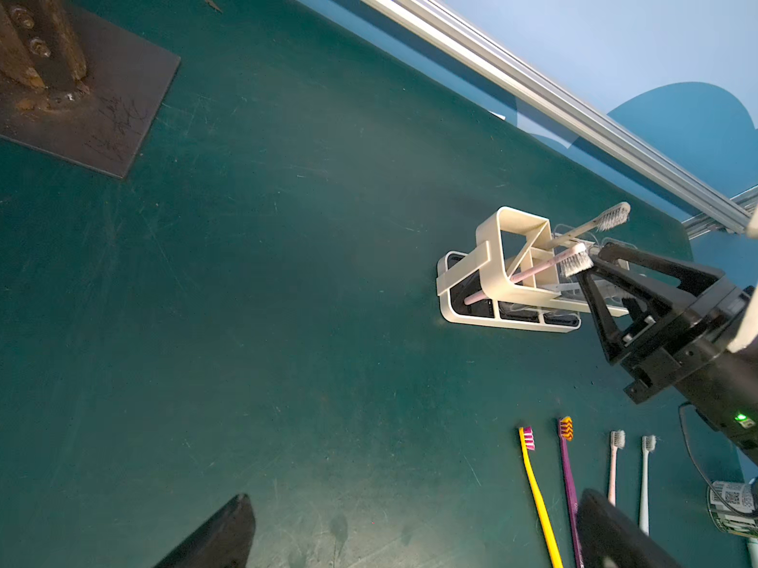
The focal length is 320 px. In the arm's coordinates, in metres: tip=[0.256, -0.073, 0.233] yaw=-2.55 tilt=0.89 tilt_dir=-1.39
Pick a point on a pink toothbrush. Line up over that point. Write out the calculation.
Pink toothbrush: pixel (523, 273)
Where the gripper would land: (301, 454)
Offset right in the image ≈ 0.151 m
Offset up in the image ≈ 0.136 m
Image right, in the arm's axes = (cos(yaw), sin(yaw)) = (cos(-2.55), sin(-2.55)) = (-0.830, -0.558)
Image up, in the arm's axes = (-sin(yaw), cos(yaw)) = (0.558, -0.830)
Move = offset right × image right + offset up × image up = 0.151 × (-0.830, -0.558) + 0.136 × (0.558, -0.830) = (-0.049, -0.197) m
Goal = tip + move = (0.256, -0.073) + (-0.049, -0.197) = (0.207, -0.270) m
Length of the move = √((-0.049)² + (-0.197)²) = 0.203 m
Lined up already (within 0.02 m)? 0.203 ≥ 0.02, so no
